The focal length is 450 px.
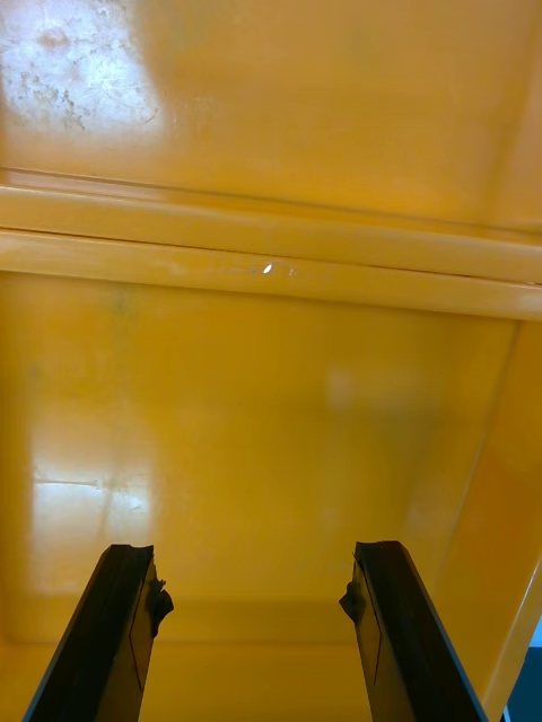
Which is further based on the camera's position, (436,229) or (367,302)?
(436,229)

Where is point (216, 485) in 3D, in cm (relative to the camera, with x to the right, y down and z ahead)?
(-2.7, 8.4, 27.5)

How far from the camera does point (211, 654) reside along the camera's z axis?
1.034 feet

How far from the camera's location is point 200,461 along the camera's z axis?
26.8 cm

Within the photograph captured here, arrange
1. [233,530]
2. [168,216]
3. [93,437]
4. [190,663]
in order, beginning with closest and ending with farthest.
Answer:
[168,216] < [93,437] < [233,530] < [190,663]

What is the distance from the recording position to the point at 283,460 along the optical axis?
0.895 ft

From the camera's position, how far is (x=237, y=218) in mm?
164

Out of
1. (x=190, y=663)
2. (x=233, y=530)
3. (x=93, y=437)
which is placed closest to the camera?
(x=93, y=437)

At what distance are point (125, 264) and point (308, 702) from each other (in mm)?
315

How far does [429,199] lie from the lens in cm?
22.8

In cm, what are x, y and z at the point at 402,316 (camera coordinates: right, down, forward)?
(7.9, -1.9, 24.7)

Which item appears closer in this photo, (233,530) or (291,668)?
(233,530)

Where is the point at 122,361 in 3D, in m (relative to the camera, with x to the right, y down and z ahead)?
(-0.075, 0.006, 0.244)

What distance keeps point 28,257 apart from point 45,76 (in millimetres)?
97

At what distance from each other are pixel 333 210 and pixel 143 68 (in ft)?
0.36

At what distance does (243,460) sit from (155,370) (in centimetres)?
7.7

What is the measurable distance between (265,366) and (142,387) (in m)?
0.07

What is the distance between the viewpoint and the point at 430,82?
0.21 meters

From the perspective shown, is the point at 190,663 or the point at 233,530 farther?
the point at 190,663

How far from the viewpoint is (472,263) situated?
176 mm

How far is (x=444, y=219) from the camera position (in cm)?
23.2

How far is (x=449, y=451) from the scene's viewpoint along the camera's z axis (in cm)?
28.0

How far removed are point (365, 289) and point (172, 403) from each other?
13.2 centimetres
